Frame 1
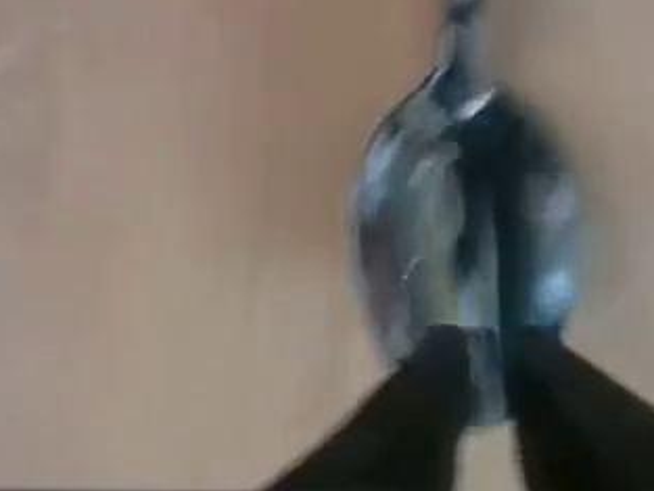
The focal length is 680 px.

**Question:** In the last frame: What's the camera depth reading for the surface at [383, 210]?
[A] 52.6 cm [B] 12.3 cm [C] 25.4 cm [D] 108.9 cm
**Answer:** [B] 12.3 cm

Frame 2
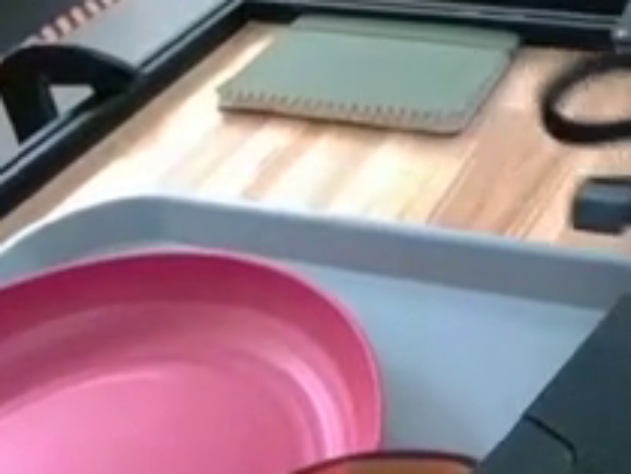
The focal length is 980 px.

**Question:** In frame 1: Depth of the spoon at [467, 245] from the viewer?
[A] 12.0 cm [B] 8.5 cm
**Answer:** [A] 12.0 cm

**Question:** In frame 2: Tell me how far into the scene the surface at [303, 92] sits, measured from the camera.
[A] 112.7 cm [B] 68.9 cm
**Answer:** [B] 68.9 cm

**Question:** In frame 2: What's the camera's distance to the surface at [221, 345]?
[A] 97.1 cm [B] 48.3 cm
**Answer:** [B] 48.3 cm

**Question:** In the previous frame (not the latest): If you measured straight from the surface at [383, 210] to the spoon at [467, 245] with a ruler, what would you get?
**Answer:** 1.6 cm

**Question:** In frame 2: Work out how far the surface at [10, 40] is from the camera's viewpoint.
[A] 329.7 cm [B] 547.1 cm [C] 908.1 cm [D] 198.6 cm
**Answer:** [A] 329.7 cm

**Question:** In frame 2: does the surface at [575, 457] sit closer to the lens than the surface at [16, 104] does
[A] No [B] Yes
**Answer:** [B] Yes

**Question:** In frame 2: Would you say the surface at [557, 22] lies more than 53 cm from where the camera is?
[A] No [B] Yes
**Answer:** [B] Yes

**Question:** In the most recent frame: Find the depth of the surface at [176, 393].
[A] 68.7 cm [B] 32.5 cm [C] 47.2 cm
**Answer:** [C] 47.2 cm

